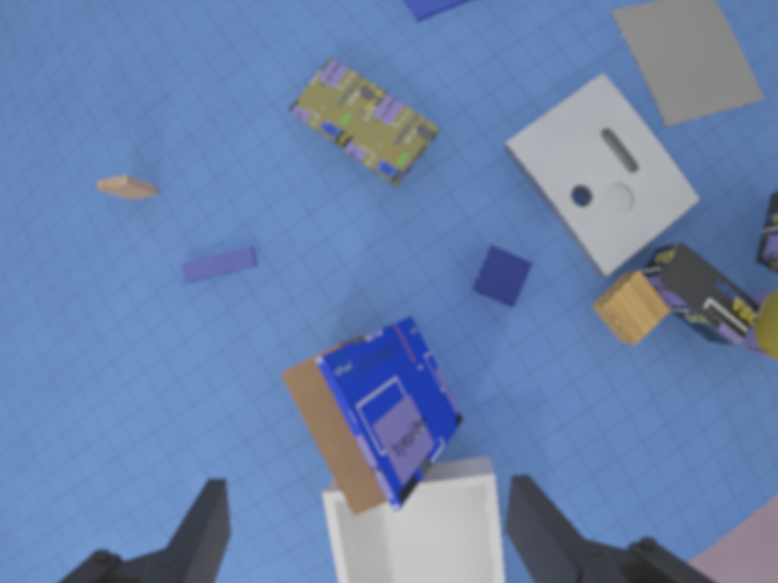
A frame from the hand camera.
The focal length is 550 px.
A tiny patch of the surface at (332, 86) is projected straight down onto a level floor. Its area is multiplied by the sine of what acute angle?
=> 90 degrees
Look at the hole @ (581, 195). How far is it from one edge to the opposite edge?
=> 0.017 m
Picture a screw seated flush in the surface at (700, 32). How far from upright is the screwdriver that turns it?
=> 0 degrees
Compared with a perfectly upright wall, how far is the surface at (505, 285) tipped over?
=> 89 degrees
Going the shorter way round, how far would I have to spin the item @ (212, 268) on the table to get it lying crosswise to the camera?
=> 11 degrees
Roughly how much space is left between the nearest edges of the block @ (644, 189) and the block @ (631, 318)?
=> 0.010 m
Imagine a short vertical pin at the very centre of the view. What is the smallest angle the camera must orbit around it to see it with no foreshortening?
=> 84 degrees
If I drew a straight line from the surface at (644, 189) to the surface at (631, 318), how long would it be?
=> 0.096 m
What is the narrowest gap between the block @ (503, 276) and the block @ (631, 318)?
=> 0.057 m
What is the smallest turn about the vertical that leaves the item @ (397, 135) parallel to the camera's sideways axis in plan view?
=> 38 degrees
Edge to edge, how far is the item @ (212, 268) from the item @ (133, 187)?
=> 0.067 m
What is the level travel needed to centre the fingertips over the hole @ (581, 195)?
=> 0.187 m
